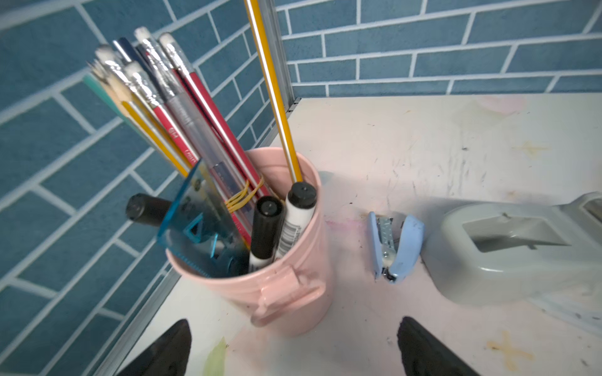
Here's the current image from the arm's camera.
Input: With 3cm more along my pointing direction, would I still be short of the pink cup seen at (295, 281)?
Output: No.
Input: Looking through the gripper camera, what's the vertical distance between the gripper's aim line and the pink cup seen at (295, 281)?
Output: 0.7cm up.
